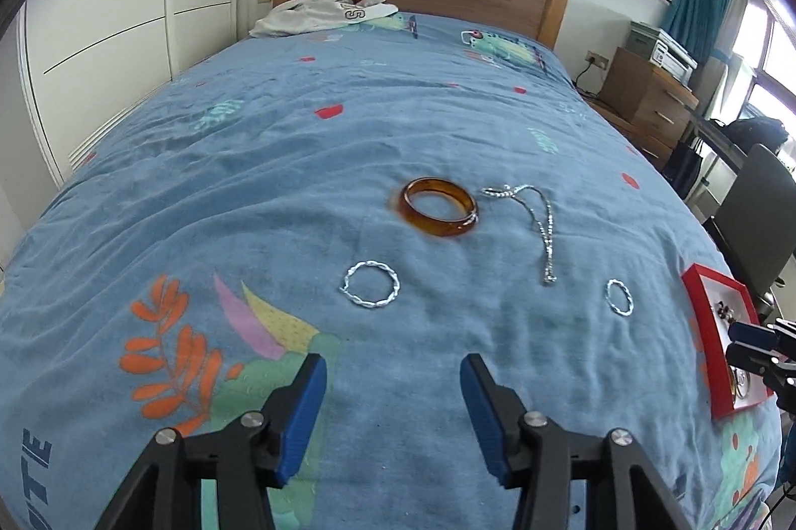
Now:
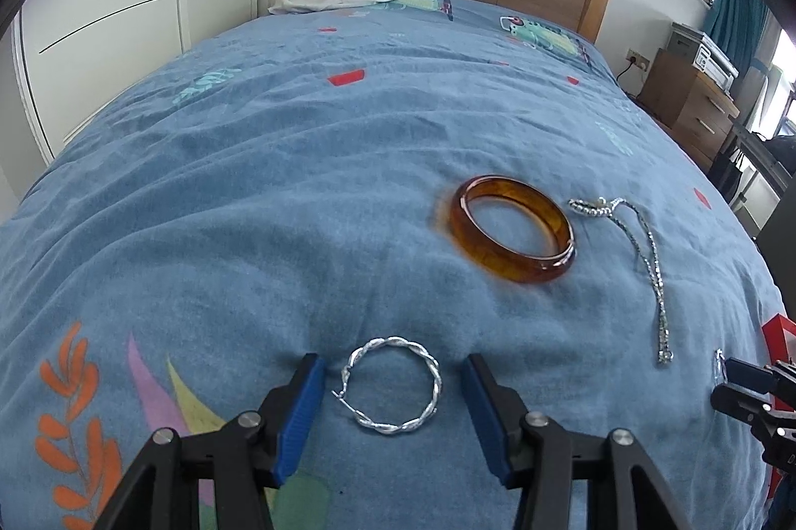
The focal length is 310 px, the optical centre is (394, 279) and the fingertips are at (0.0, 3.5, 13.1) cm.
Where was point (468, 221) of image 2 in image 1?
[408, 205]
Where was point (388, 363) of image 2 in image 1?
[368, 273]
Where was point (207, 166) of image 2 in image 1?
[250, 178]
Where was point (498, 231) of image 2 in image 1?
[427, 209]
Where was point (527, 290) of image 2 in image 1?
[444, 239]
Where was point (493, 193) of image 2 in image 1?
[427, 188]
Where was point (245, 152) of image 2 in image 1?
[274, 170]
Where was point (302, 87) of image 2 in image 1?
[299, 120]
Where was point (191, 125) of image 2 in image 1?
[223, 149]
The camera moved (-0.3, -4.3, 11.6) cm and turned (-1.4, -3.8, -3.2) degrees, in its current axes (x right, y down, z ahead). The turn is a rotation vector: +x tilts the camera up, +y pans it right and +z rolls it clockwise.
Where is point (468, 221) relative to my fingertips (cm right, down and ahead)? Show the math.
In image 1: (408, 205)
Lens distortion: small
Corrected for the turn = (408, 205) rotated by (1.4, 3.8, 3.2) degrees = (433, 198)
Shift in x = 433 - 468 = -35 px
Pixels from centre = 433 - 394 = 39 px
Depth = (focal length × move right - pixels from centre × move ahead) / shift = (310 × (-0.3) - 39 × 11.6) / (-35) = (-93 - 452.4) / (-35) = -545.4 / (-35) = 15.6 cm
Right of the camera ≈ 3.9 cm
Down from the camera ≈ -3.0 cm
Offset = (right, down, depth) - fingertips = (3.9, -3.0, 15.6) - (0.0, 3.5, 13.1) = (3.9, -6.5, 2.5) cm
Between the fingers? no
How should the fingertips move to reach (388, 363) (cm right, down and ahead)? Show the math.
In image 1: (368, 273)
Lens distortion: small
Corrected for the turn = (368, 273) rotated by (1.4, 3.8, 3.2) degrees = (389, 265)
Shift in y = 265 - 363 = -98 px
Pixels from centre = 265 - 279 = -14 px
Depth = (focal length × move down - pixels from centre × move ahead) / shift = (310 × (-4.3) - (-14) × 11.6) / (-98) = (-1333 - (-162.4)) / (-98) = -1170.6 / (-98) = 11.9 cm
Right of the camera = (x - centre x) × depth / focal length = (388 - 394) × 11.9 / 310 = -0.2 cm
Down from the camera = (y - centre y) × depth / focal length = (363 - 279) × 11.9 / 310 = 3.2 cm
Offset = (right, down, depth) - fingertips = (-0.2, 3.2, 11.9) - (0.0, 3.5, 13.1) = (-0.2, -0.3, -1.2) cm
Between the fingers? yes
